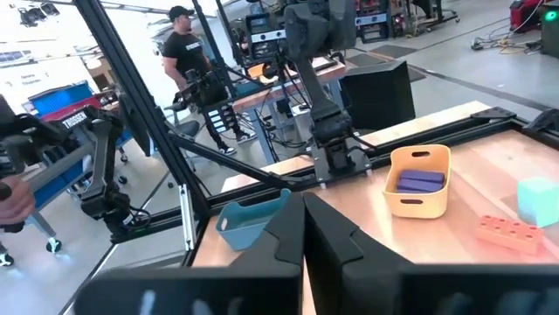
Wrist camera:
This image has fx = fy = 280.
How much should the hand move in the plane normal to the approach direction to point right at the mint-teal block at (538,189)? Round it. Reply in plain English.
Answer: Move 0.32 m to the right and 0.11 m down.
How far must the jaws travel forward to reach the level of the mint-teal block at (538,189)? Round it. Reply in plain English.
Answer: About 0.22 m, forward only.
